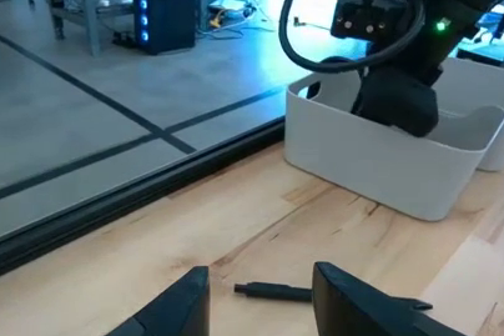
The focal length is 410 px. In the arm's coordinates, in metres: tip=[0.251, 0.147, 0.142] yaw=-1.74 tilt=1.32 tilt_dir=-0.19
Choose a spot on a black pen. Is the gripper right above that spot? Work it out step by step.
Black pen: at (271, 291)
Spot straight below the gripper: below the picture
Offset right in the picture ≈ 0.038 m
Offset up in the picture ≈ 0.131 m
Picture right, in the arm's axes = (cos(yaw), sin(yaw)) = (cos(-1.74), sin(-1.74)) = (-0.168, -0.986)
Picture up, in the arm's axes = (-sin(yaw), cos(yaw)) = (0.986, -0.168)
Move = offset right * picture right + offset up * picture up = 0.038 * (-0.168, -0.986) + 0.131 * (0.986, -0.168) = (0.123, -0.059) m
Target = tip + move = (0.251, 0.147) + (0.123, -0.059) = (0.374, 0.088) m
Distance to move = sqrt(0.123^2 + (-0.059)^2) = 0.136 m
Lined up (within 0.02 m)? 0.136 >= 0.02, so no
